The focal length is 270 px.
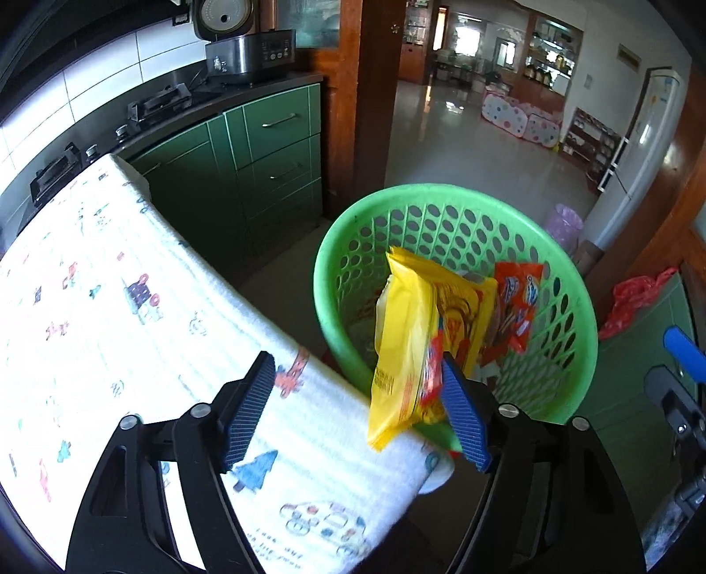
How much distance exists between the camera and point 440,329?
112 millimetres

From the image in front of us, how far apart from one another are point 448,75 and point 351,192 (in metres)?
5.062

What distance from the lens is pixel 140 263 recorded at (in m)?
0.181

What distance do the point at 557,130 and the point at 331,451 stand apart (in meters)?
4.102

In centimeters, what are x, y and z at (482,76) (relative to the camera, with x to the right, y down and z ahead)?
(242.4, -395.0, 360.9)

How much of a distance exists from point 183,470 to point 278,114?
93.6cm

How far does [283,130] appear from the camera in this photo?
2.617ft

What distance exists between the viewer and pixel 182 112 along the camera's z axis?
52.9 cm

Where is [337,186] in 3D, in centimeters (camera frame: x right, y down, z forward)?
(-7.9, -43.3, 114.8)

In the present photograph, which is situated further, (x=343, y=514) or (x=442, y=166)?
(x=442, y=166)

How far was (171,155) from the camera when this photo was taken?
0.538m

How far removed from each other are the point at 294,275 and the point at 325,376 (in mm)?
1000

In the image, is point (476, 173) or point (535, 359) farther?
point (476, 173)

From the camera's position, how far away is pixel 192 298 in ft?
0.537

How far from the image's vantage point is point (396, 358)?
0.116m

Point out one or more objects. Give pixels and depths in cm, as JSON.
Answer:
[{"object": "yellow wrapper", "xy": [408, 349], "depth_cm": 11.3}, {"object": "green basket", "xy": [336, 247], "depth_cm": 22.3}]

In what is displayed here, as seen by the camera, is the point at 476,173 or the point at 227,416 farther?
the point at 476,173

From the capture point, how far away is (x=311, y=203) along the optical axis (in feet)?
3.761
